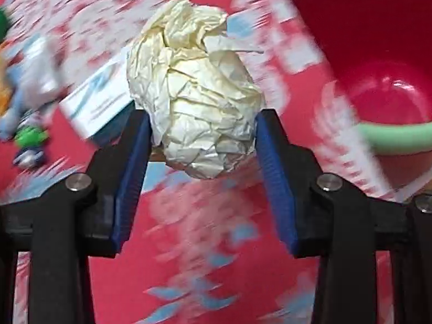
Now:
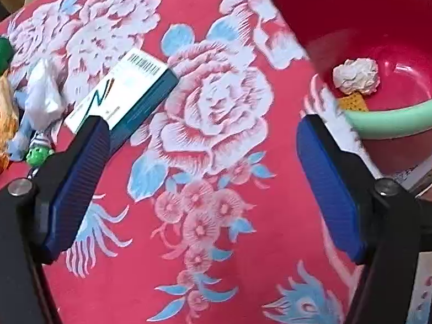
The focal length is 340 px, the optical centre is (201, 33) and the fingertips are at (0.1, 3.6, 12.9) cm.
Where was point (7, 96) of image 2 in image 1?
[0, 70]
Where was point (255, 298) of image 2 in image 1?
[252, 308]
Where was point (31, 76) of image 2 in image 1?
[28, 52]
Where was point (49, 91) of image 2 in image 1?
[46, 70]
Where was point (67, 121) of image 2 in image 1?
[63, 104]
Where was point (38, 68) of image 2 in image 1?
[36, 44]
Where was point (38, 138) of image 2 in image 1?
[30, 119]
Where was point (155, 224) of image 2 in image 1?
[152, 222]
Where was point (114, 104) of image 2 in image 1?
[116, 92]
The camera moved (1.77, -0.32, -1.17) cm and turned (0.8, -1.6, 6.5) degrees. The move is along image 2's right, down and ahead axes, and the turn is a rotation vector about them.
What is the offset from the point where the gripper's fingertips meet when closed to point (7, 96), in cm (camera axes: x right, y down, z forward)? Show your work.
In image 1: (0, 70)
Lens distortion: too large to triangulate
Estimated depth ≈ 30.2 cm
Right of the camera ≈ -19.9 cm
Down from the camera ≈ 6.5 cm
Offset = (right, down, depth) − fingertips = (-19.9, 6.5, 30.2) − (0.1, 3.6, 12.9) = (-20.0, 2.9, 17.3) cm
Is that point where the fingertips would close? no
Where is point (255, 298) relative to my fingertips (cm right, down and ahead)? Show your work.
In image 1: (252, 308)
Lens distortion: too large to triangulate
Estimated depth ≈ 14.0 cm
Right of the camera ≈ 2.9 cm
Down from the camera ≈ 14.3 cm
Offset = (right, down, depth) − fingertips = (2.9, 14.3, 14.0) − (0.1, 3.6, 12.9) = (2.8, 10.7, 1.1) cm
Is that point where the fingertips would close? no
